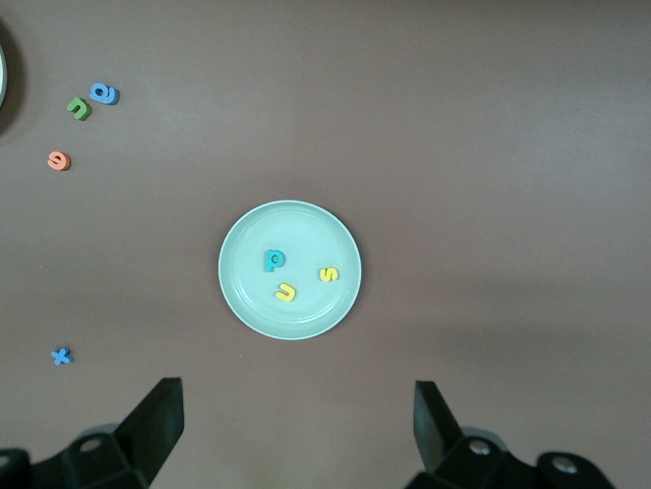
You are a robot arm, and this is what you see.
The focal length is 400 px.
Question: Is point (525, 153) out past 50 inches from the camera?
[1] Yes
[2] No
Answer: [2] No

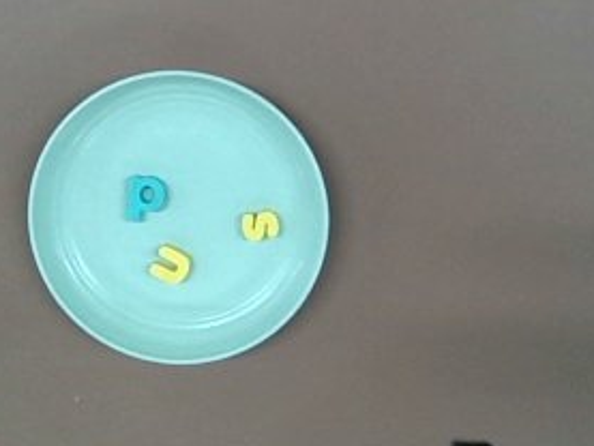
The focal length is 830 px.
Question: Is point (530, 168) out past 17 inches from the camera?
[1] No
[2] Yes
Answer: [2] Yes

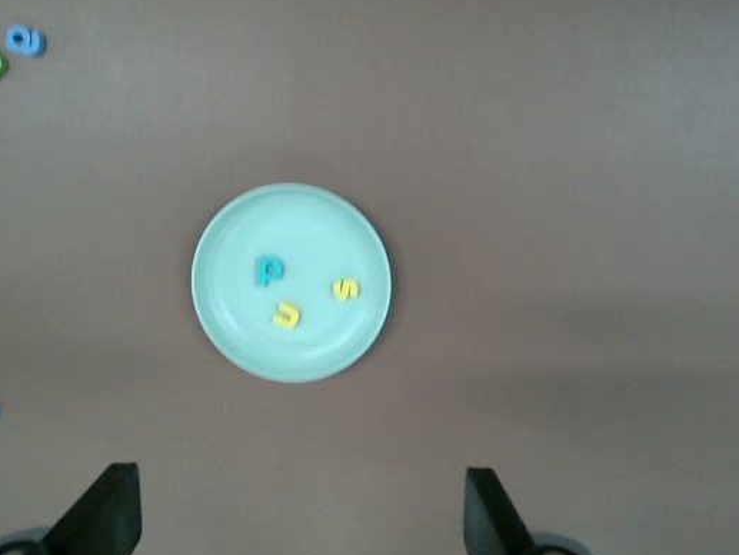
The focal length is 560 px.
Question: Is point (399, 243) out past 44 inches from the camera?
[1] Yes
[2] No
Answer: [2] No

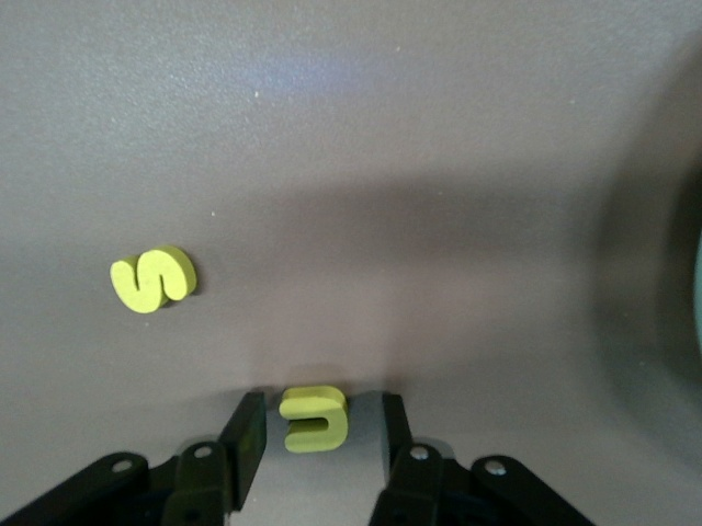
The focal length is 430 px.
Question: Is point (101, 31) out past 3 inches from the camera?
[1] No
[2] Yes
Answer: [2] Yes

